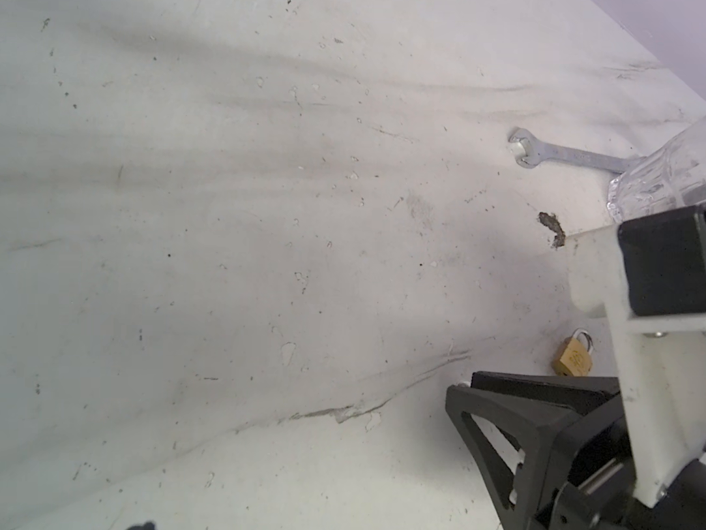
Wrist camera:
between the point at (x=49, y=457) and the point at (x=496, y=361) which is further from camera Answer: That would be the point at (x=496, y=361).
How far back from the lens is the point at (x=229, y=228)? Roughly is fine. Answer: It's 0.22m away.
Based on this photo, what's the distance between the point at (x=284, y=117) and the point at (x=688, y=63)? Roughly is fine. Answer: Estimated: 0.51m.
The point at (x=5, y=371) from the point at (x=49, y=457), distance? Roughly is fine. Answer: Estimated: 0.03m.
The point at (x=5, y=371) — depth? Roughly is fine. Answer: Approximately 0.17m.
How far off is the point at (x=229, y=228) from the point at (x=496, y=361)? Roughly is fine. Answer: That's roughly 0.17m.
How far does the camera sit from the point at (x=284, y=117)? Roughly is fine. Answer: 0.26m, roughly.
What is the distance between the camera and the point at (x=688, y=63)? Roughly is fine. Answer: The depth is 0.50m.
